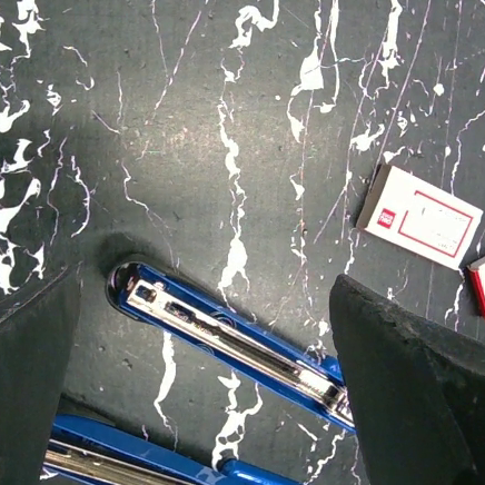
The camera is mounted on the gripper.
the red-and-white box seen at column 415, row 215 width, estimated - 3.8 centimeters
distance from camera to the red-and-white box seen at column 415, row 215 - 27.3 centimeters
